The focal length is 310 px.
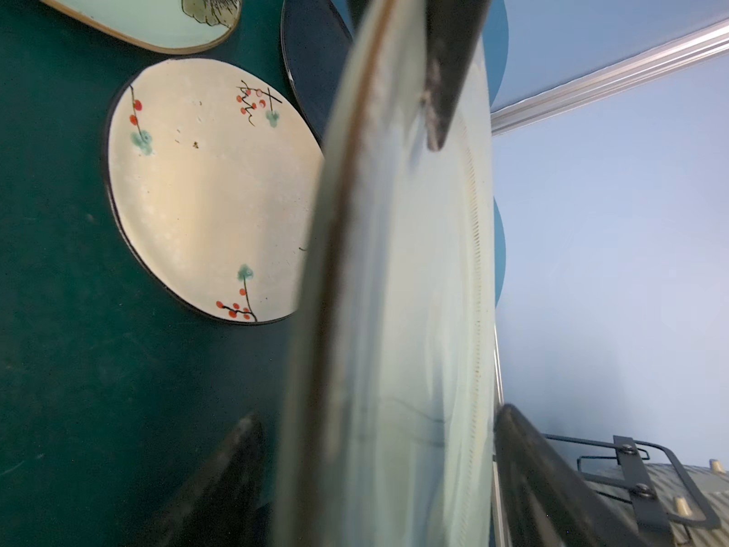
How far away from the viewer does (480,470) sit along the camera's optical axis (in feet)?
0.501

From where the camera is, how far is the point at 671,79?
18.08 inches

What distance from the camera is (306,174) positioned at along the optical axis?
0.306 m

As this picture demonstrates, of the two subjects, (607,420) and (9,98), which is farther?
(607,420)

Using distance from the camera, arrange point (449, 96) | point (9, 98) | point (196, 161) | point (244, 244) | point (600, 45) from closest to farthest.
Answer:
point (449, 96) → point (9, 98) → point (196, 161) → point (244, 244) → point (600, 45)

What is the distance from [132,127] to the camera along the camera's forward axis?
186 millimetres

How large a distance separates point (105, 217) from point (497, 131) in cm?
65.4

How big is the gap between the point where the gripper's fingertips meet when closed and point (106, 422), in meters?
0.165

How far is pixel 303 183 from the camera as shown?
11.92 inches

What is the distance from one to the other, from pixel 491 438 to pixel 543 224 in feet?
1.842

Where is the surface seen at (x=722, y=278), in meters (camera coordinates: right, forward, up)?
(0.486, 0.406, -0.006)

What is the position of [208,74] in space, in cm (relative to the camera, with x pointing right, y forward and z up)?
(-11.8, 22.6, 14.2)

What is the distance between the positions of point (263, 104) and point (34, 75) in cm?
14.3

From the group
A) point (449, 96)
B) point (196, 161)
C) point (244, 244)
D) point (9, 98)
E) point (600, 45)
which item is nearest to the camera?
point (449, 96)

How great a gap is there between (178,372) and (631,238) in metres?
0.609

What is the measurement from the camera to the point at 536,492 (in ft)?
0.213

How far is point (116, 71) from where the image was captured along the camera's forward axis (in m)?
0.194

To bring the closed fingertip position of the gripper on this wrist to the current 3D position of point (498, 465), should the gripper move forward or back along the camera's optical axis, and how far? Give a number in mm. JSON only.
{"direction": "back", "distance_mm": 22}

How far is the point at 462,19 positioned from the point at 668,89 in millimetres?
655

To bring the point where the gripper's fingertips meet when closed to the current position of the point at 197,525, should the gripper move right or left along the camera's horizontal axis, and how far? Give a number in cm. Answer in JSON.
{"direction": "left", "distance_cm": 3.5}

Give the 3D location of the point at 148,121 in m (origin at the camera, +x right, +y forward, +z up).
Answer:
(-0.138, 0.194, 0.092)

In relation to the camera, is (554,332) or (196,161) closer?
(196,161)

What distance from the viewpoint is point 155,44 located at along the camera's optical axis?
0.196 metres

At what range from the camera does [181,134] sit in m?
0.214

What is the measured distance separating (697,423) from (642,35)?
0.523m

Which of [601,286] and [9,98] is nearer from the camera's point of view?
[9,98]

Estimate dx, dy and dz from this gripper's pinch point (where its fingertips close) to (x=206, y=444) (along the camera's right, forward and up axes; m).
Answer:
(-0.107, 0.120, -0.063)
